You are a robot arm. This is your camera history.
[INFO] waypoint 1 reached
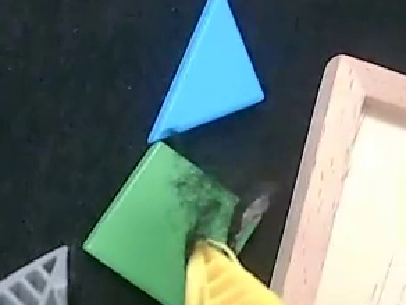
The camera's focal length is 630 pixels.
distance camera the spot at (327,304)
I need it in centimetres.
approximately 17.8 cm
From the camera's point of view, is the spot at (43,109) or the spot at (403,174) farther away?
the spot at (403,174)
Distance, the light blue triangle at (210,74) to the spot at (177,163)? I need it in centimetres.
approximately 2.5 cm
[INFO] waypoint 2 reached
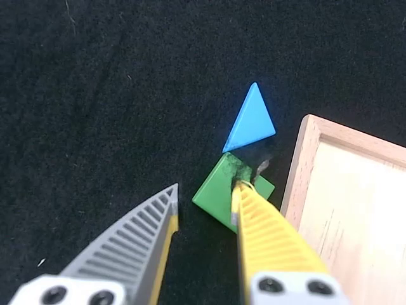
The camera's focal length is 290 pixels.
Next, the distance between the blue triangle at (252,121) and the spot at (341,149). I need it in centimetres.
approximately 6.0 cm
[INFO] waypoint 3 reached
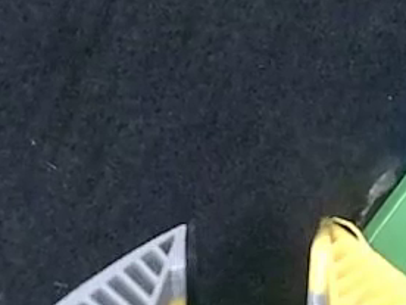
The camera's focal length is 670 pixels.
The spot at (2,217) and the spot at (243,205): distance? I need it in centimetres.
approximately 5.3 cm
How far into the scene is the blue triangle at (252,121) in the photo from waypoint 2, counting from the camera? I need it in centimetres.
approximately 16.6 cm
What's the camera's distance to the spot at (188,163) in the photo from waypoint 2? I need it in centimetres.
approximately 16.5 cm
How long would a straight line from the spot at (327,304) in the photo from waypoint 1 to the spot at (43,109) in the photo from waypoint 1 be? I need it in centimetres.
approximately 9.3 cm
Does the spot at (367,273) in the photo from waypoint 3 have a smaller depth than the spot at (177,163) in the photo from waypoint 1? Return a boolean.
true
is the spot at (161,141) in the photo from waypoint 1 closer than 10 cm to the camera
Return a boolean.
false
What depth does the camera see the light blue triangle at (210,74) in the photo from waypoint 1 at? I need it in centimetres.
approximately 16.8 cm
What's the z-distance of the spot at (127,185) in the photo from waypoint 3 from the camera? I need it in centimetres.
approximately 15.0 cm
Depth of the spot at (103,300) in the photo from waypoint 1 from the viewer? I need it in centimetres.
approximately 16.3 cm
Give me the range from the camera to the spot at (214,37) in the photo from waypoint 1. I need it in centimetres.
approximately 16.9 cm
